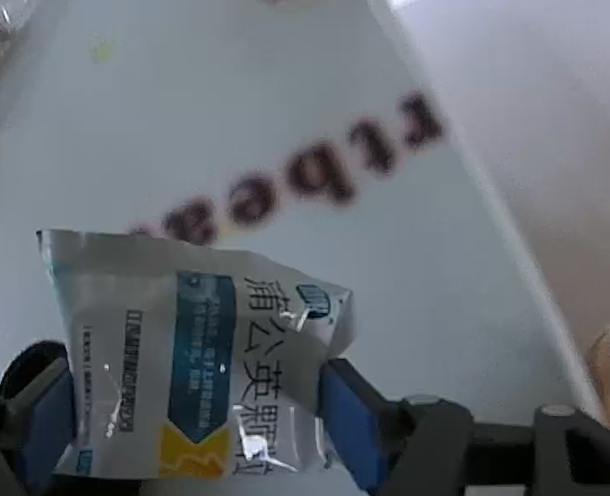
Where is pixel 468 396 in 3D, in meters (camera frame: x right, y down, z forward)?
(0.055, 0.049, 0.201)

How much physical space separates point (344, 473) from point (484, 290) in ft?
0.254

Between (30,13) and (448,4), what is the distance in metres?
0.229

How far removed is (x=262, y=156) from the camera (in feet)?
0.815

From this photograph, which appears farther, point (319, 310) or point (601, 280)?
point (601, 280)

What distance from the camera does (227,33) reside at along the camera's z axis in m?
0.272

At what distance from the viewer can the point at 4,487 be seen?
66 millimetres

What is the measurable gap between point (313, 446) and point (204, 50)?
198 mm

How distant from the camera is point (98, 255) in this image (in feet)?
0.387

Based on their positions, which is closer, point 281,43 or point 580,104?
point 580,104

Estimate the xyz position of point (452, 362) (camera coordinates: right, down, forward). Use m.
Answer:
(0.051, 0.039, 0.206)

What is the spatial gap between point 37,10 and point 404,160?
0.744 ft

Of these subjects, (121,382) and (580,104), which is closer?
(121,382)

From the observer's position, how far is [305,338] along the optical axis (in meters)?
0.130

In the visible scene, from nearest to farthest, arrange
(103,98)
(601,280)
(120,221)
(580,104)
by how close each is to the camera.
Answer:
(601,280)
(580,104)
(120,221)
(103,98)

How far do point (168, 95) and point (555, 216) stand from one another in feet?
0.560

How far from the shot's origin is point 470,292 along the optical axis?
0.212 metres

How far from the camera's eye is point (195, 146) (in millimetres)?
258

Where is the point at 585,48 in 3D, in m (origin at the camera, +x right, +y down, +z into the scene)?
(0.115, -0.077, 0.225)

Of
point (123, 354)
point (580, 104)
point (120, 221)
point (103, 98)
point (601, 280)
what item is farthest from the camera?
point (103, 98)

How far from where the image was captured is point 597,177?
21.0 cm

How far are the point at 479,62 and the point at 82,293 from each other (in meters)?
0.182

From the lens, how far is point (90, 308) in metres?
0.117
